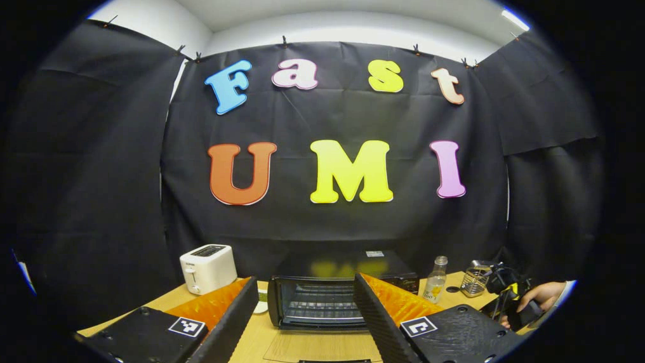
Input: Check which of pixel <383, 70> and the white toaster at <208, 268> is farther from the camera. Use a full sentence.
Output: Measured from the camera, the farther of pixel <383, 70> and the white toaster at <208, 268> is pixel <383, 70>.
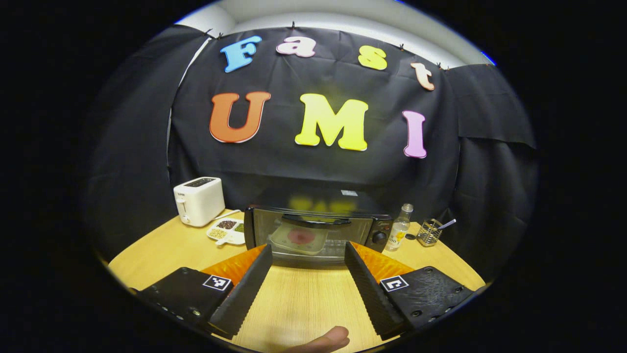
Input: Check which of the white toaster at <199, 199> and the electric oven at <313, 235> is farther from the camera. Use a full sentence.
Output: Measured from the camera, the farther of the white toaster at <199, 199> and the electric oven at <313, 235> is the white toaster.
